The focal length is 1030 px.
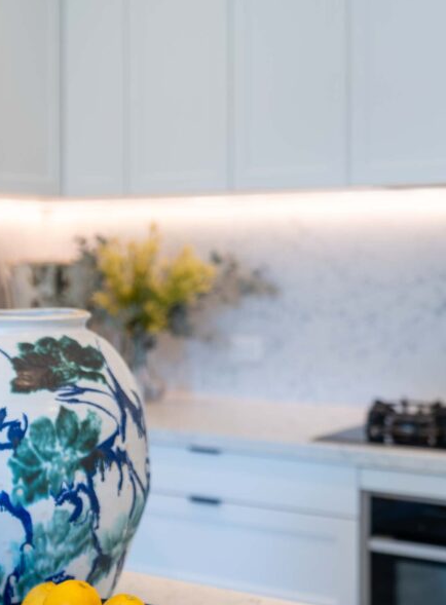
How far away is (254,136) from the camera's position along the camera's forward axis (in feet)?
9.78

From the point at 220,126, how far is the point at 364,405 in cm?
94

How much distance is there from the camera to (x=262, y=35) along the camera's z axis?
2974 millimetres

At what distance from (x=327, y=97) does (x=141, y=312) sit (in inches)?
34.1

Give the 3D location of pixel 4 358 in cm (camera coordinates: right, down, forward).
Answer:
(-22, 6, 104)

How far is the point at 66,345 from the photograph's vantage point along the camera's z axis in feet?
3.55

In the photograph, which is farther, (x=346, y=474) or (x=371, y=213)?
(x=371, y=213)

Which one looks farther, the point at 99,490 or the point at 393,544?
the point at 393,544

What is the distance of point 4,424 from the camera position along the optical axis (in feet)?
3.26

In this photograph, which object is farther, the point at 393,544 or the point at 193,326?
the point at 193,326

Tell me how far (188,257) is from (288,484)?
2.93 feet

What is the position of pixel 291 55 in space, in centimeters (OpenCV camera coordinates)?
(19, -68, 293)

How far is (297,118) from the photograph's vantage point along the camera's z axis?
2.92m

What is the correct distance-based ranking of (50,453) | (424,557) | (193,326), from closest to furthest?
(50,453) → (424,557) → (193,326)

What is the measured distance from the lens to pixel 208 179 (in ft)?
10.1

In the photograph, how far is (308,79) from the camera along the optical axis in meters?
2.90

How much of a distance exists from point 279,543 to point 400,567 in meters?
0.33

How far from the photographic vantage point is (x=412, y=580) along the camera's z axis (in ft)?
8.00

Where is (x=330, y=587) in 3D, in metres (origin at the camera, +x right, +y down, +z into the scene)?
(0.27, 0.72, 2.55)

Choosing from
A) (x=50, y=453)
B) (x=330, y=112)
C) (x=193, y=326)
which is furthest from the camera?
(x=193, y=326)

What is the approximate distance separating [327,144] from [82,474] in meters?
2.01

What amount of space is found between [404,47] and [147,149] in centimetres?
84

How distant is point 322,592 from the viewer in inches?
101
